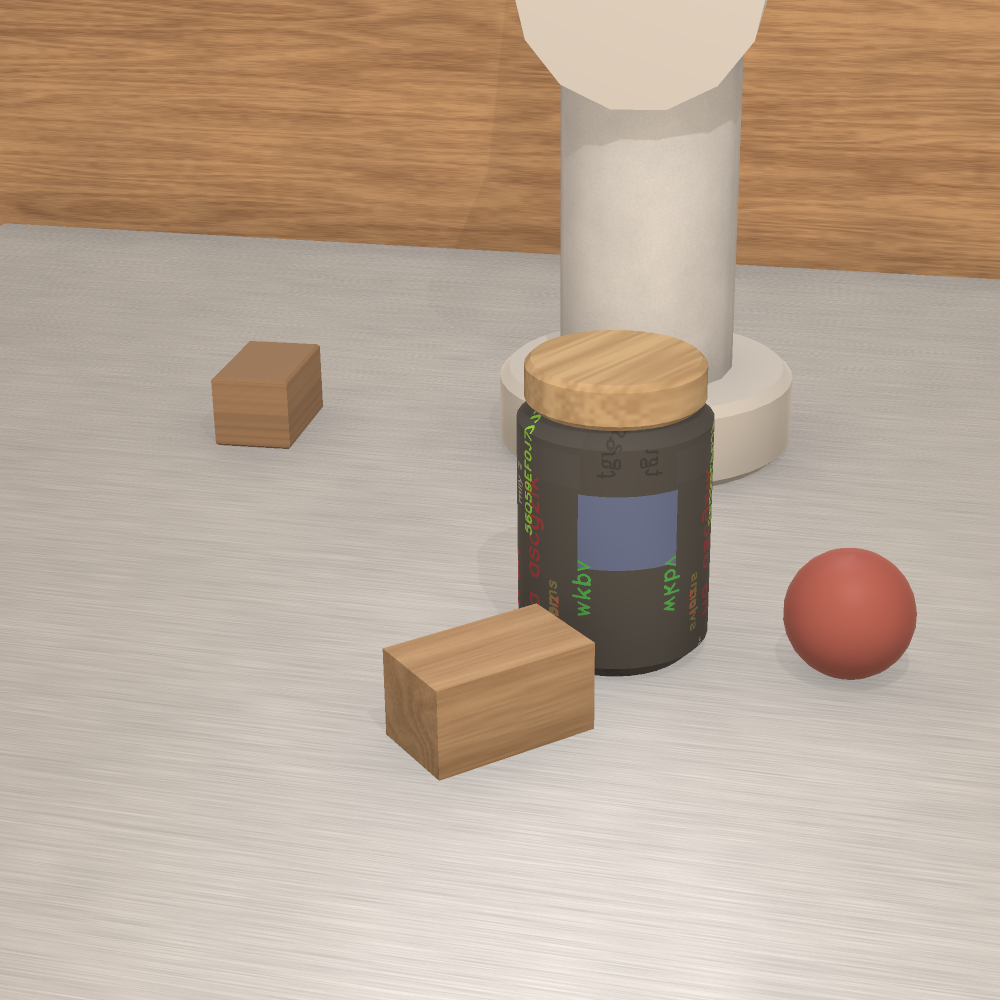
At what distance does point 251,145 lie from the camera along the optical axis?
110.9 cm

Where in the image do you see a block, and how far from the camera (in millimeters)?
[488,690], 558 millimeters

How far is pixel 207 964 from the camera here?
0.48 m

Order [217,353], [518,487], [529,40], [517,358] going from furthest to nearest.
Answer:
[217,353] > [517,358] > [529,40] > [518,487]

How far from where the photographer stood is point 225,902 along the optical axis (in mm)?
504

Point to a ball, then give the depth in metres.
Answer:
[849, 613], 0.590 metres

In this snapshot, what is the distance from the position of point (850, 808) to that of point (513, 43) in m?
0.62

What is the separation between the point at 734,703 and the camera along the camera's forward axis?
0.60 m

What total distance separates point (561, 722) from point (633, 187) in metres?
0.25

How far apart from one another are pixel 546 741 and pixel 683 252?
0.817 ft

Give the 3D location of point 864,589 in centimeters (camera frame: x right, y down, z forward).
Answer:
(11.5, 2.8, 59.1)

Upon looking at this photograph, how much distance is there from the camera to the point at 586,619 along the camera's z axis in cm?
60.5

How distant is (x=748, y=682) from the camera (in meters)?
0.61

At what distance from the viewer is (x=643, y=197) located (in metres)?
0.74

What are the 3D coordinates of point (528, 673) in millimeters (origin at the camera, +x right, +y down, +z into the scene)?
(9, 52, 565)

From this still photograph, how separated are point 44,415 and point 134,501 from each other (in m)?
0.12

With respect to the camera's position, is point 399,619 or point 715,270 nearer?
point 399,619

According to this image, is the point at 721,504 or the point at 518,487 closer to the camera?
the point at 518,487

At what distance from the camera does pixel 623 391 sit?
57.6cm
